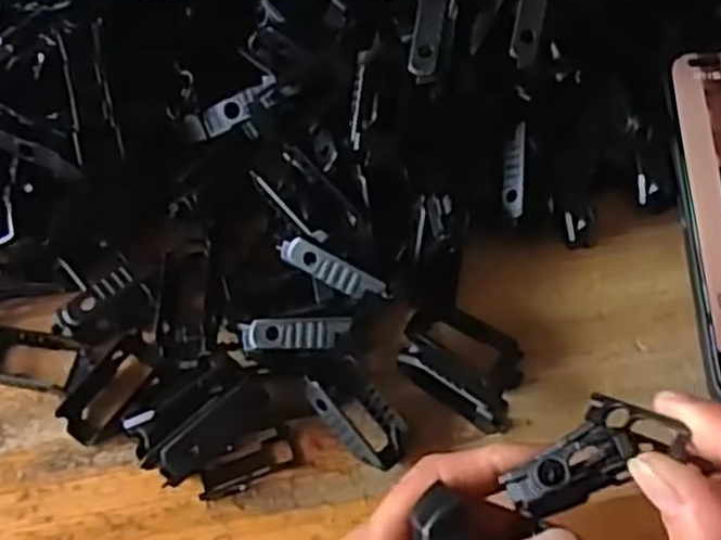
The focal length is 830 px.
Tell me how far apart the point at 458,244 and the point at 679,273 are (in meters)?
0.106

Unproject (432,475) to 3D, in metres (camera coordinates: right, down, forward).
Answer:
(0.023, 0.066, 0.267)

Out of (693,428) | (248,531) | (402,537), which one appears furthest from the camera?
(248,531)

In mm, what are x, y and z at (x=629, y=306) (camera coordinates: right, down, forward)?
(117, 16, 356)

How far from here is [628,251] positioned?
368mm

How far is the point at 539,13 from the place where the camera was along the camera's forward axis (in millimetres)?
341

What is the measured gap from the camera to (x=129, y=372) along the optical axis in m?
0.345

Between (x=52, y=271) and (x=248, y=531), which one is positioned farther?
(x=52, y=271)

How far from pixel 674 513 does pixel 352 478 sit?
0.129 meters

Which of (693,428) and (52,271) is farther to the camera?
(52,271)

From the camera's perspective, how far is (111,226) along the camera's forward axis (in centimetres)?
35.2

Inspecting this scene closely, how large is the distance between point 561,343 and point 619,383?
0.029m

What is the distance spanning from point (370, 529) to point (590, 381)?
12.7 cm

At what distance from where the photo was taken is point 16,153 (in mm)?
358

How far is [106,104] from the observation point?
0.352 m

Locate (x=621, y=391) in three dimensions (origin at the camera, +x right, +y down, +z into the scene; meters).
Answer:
(0.108, 0.050, 0.339)

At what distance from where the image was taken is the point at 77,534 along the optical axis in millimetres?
317

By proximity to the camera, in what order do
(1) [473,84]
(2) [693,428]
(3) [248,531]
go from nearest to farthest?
(2) [693,428]
(3) [248,531]
(1) [473,84]

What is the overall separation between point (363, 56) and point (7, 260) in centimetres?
17.8

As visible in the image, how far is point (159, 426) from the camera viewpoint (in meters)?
0.317

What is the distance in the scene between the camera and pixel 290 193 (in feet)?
1.118

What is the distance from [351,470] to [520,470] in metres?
0.081

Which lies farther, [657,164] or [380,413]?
[657,164]
